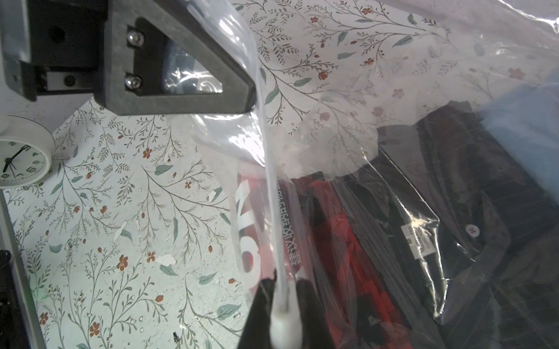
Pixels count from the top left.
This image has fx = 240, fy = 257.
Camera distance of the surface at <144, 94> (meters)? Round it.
About 0.13 m.
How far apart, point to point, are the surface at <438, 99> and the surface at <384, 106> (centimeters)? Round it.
About 7 cm.
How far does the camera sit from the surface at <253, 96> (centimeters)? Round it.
About 11 cm.
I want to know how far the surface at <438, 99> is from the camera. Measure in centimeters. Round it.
About 32 cm.
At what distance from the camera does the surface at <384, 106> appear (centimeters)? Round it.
About 34 cm.
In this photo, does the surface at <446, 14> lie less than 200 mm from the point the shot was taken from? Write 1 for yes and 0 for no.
0
